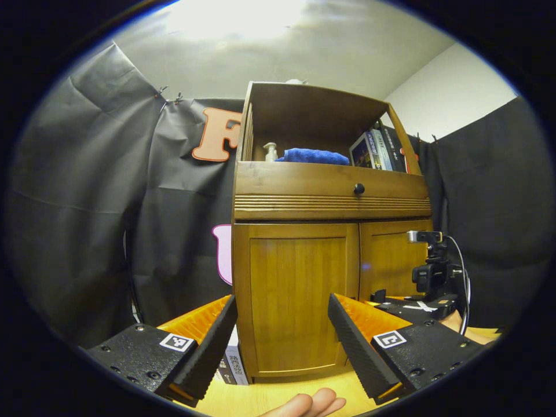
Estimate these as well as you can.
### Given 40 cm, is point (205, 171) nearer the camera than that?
no

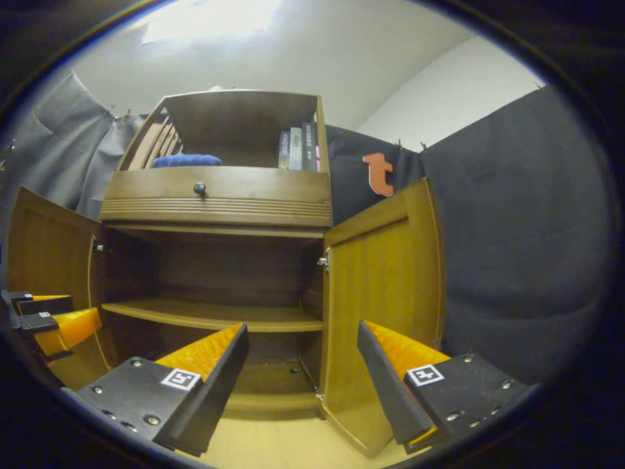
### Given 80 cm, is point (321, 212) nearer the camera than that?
yes

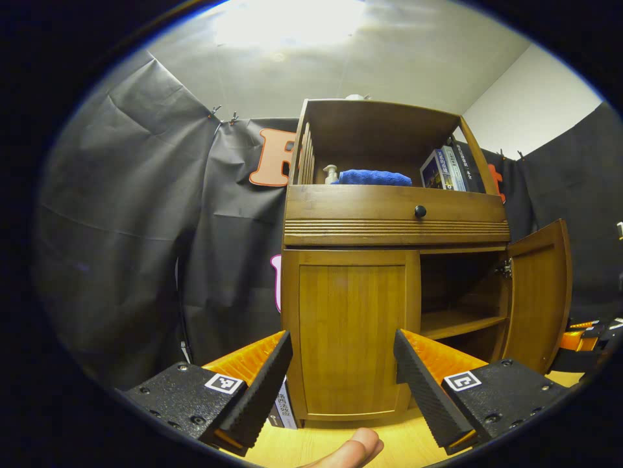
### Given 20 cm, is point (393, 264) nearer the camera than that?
no

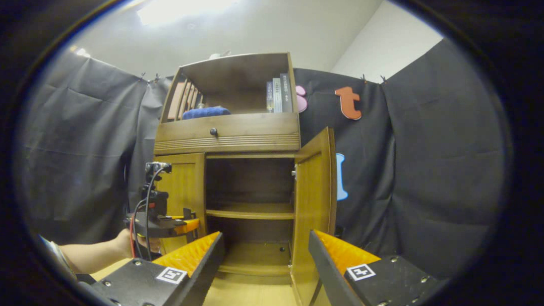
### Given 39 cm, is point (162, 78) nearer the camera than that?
no

